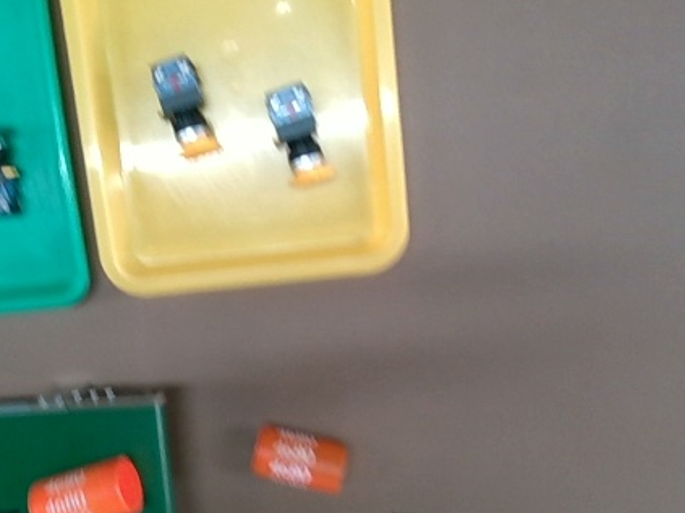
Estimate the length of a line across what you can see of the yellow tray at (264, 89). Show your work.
Physical size ≈ 26.4 cm
Edges: (77, 105), (395, 79)
Size in the image = √((395 - 77)² + (105 - 79)²) = 319 px
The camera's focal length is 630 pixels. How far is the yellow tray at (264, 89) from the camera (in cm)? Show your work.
Distance from the camera = focal length × physical size / size in the image = 630 × 26.4 / 319 = 52.1 cm
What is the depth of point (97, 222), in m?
0.546
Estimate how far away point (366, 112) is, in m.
0.528
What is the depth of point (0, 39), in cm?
54.7
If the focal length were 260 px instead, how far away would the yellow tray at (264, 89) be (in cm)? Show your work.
Distance from the camera = focal length × physical size / size in the image = 260 × 26.4 / 319 = 21.5 cm
